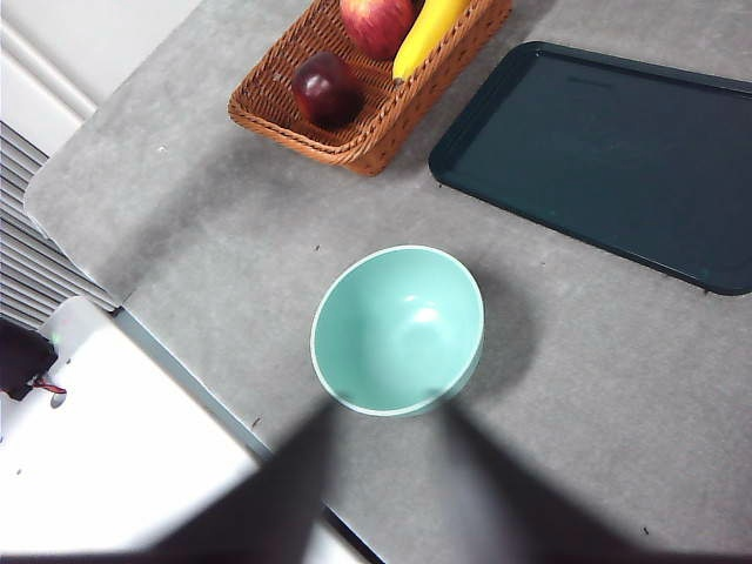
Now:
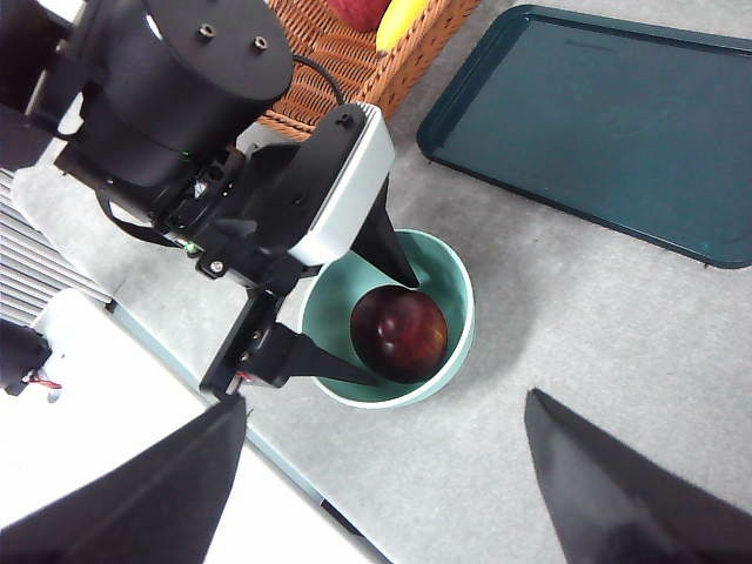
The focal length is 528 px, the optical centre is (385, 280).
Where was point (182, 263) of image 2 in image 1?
[194, 274]
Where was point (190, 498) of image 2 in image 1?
on the gripper
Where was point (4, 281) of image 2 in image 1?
[1, 290]
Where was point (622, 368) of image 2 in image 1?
[624, 387]
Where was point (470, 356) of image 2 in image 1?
[477, 372]
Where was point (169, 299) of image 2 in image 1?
[179, 308]
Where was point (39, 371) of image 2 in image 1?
[43, 376]
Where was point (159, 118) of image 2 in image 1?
moved
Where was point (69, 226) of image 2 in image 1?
[81, 234]
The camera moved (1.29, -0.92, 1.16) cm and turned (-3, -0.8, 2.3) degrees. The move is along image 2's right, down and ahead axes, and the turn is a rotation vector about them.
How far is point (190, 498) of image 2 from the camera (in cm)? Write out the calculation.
In image 1: it moves with the camera, so can't triangulate
Estimated depth ≈ 9.4 cm
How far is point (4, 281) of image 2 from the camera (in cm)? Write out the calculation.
In image 1: (1, 290)
Lens distortion: small
Corrected for the turn = (1, 290) rotated by (3, 0.8, -2.3) degrees = (12, 277)
Shift in x = 12 - 4 = 8 px, too small to triangulate
Estimated depth ≈ 143.6 cm
